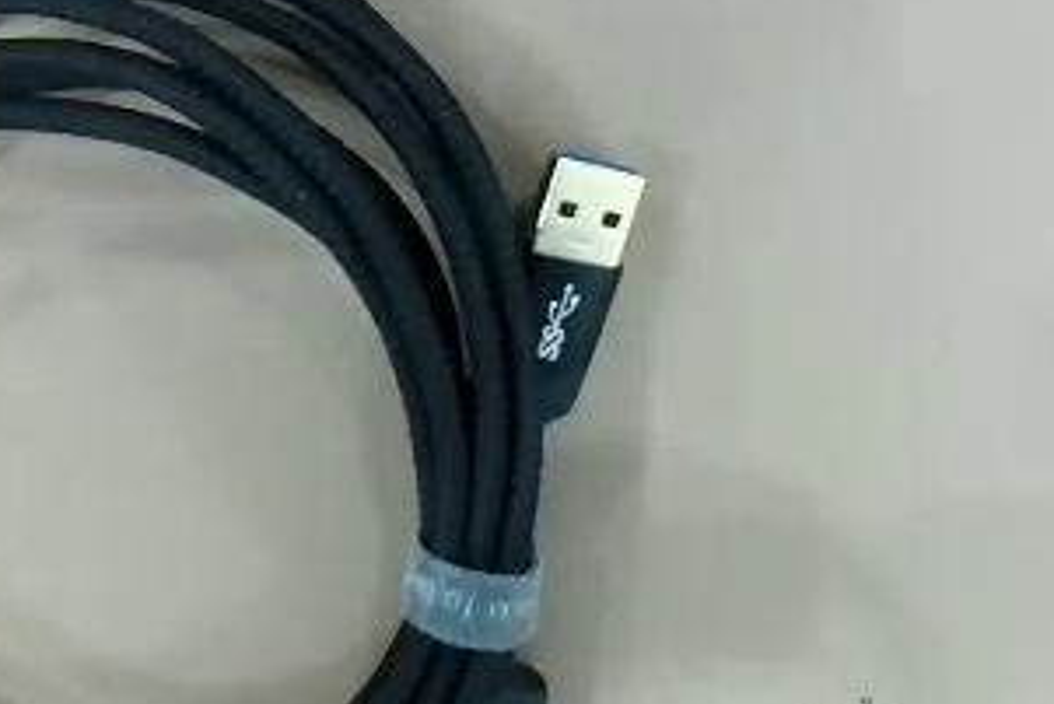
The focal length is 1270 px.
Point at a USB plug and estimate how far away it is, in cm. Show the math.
Pixel: (583, 215)
Endpoints: (539, 379), (600, 163)
Apparent size = sqrt((600 - 539)^2 + (379 - 163)^2) = 224 px
Physical size ≈ 2.9 cm
Depth = focal length * physical size / apparent size = 1270 * 2.9 / 224 = 16.4 cm
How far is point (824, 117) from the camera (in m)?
0.155
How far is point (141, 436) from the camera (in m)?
0.183
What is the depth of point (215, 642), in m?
0.193
